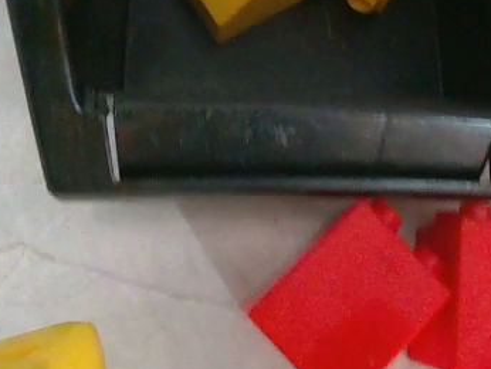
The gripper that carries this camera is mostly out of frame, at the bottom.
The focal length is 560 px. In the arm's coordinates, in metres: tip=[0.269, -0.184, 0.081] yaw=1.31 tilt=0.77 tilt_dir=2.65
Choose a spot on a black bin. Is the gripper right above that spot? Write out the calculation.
Black bin: at (291, 146)
Where the gripper would land: (282, 340)
Gap right in the image ≈ 0.001 m
Gap up in the image ≈ 0.043 m
Image right, in the arm's axes = (cos(yaw), sin(yaw)) = (cos(1.31), sin(1.31)) = (0.258, 0.966)
Image up, in the arm's axes = (-sin(yaw), cos(yaw)) = (-0.966, 0.258)
Move = gap right × image right + gap up × image up = 0.001 × (0.258, 0.966) + 0.043 × (-0.966, 0.258) = (-0.041, 0.012) m
Goal = tip + move = (0.269, -0.184) + (-0.041, 0.012) = (0.228, -0.172) m
Distance to move = √((-0.041)² + 0.012²) = 0.043 m
Lined up (within 0.02 m)? 0.043 ≥ 0.02, so no
